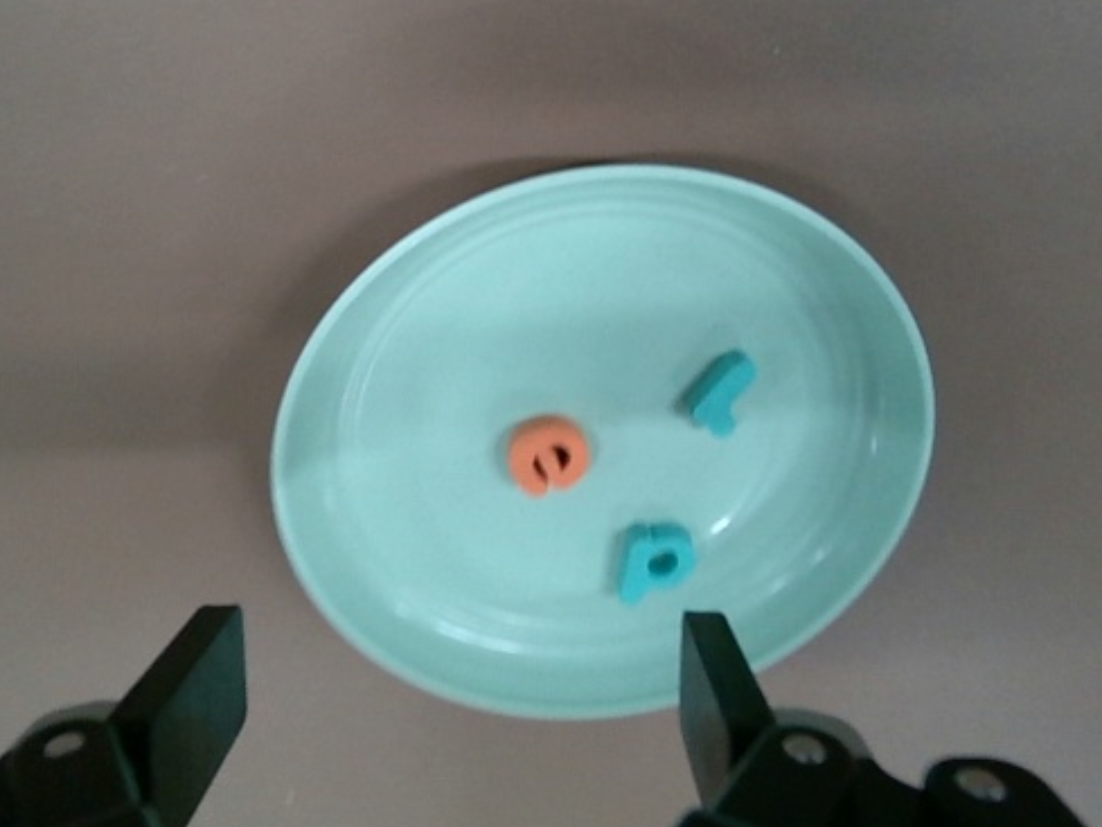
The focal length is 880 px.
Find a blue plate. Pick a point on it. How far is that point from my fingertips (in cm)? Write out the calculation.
Where the fingertips would meet: pixel (468, 640), depth ≈ 16.4 cm
Blue plate: pixel (578, 296), depth ≈ 25.8 cm
Forward = object depth - fingertip depth = 25.8 - 16.4 = 9.4 cm
Right of the fingertips ≈ 2.6 cm
Down from the fingertips ≈ -6.8 cm
Total distance = √(forward² + right² + down²) = √(9.4² + 2.6² + (-6.8)²) = 11.9 cm
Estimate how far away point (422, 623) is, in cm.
29.7
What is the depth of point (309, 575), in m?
0.27
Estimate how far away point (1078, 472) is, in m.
0.31
